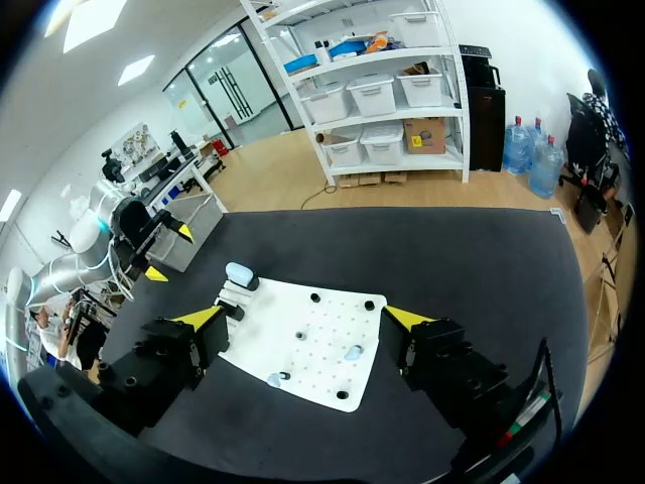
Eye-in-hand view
the board at <313, 342> observed depth ... 0.8 feet
point <255, 141> distance to camera ... 12.8 feet
point <273, 191> depth value ... 7.2 feet
distance between point <422, 189> and the board at <313, 342> ... 4.9 feet
point <298, 149>/point <265, 118> closer to camera ... point <298, 149>
